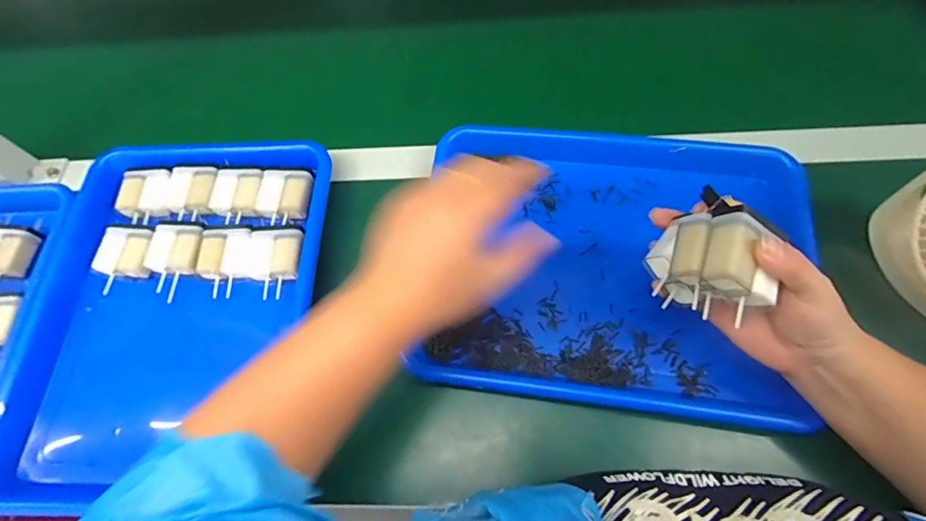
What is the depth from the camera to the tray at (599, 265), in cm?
41.6
